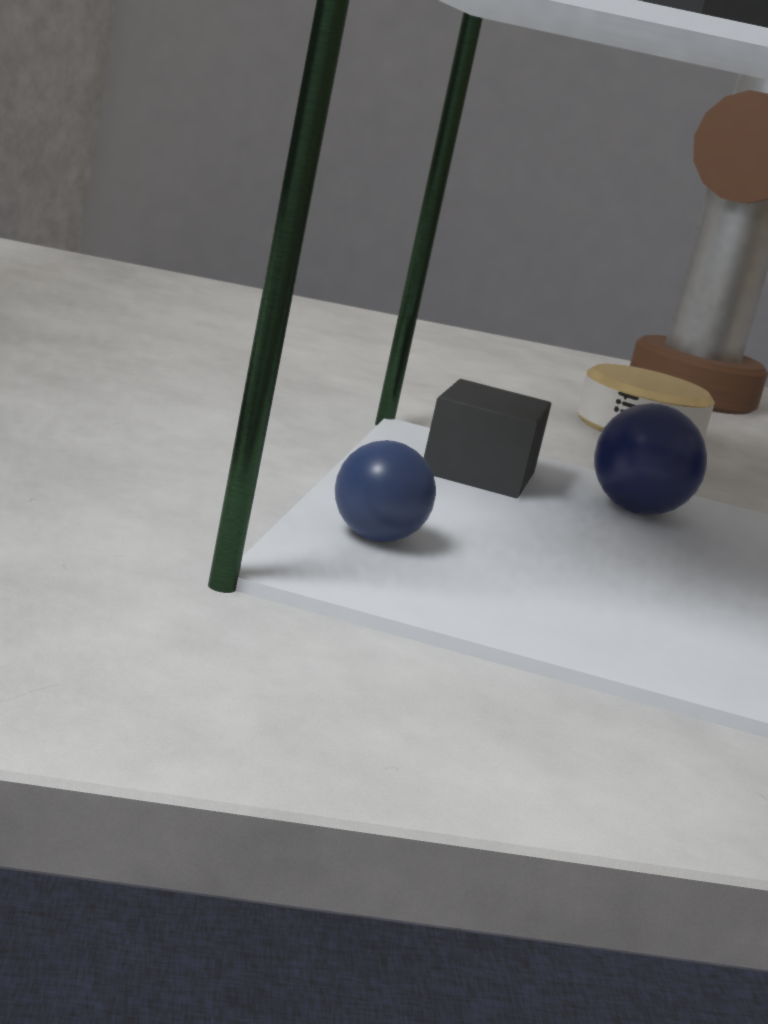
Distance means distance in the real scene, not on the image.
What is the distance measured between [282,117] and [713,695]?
4.290 metres

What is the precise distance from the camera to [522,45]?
4175mm

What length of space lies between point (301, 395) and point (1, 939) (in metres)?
1.219

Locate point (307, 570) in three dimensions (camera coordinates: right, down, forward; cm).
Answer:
(-3.0, 2.3, 57.3)

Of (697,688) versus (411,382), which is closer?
(697,688)

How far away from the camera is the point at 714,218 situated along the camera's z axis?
1078 millimetres

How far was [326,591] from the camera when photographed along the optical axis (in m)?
0.555

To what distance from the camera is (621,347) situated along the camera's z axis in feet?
13.692

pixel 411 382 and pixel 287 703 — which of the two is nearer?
pixel 287 703

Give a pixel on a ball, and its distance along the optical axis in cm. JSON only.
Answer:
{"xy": [385, 491], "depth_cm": 60.0}

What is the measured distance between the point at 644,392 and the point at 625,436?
0.203 metres

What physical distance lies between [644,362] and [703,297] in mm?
64

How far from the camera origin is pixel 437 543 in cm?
63.9

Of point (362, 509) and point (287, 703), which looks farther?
point (362, 509)

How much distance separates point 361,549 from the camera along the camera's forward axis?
2.001 ft

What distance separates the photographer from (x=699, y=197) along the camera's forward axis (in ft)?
13.108

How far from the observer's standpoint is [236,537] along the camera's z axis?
1.775ft

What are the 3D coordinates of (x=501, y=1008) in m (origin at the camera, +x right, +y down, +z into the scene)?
(0.153, 0.647, 1.920)
